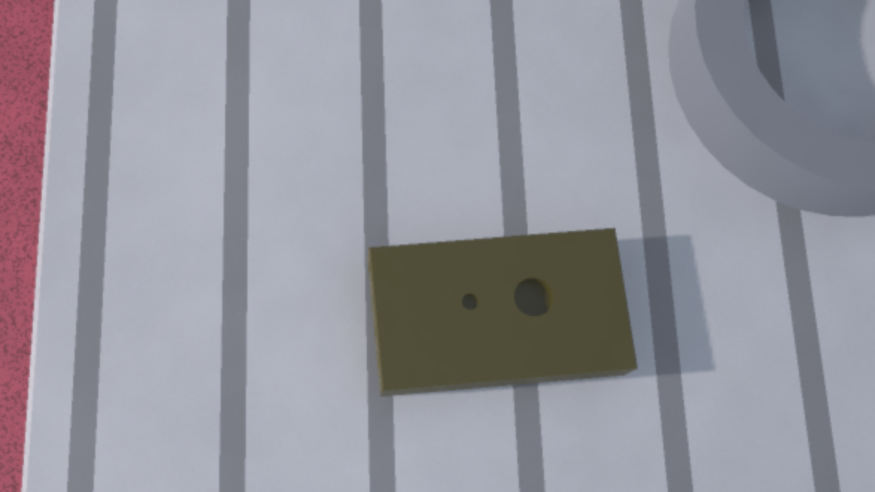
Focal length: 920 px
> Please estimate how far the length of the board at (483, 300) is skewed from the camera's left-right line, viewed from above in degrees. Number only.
6
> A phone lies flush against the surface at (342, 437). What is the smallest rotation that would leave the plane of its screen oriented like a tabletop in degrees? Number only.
0
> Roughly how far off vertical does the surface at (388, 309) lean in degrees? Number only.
90
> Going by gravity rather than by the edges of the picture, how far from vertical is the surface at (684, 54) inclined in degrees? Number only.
0
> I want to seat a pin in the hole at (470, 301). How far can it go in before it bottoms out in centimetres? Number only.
0.3
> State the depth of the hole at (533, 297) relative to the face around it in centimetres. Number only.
0.5
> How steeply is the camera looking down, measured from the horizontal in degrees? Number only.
73
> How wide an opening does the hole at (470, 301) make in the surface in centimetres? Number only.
0.5
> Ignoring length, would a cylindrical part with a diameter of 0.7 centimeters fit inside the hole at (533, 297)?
Yes.
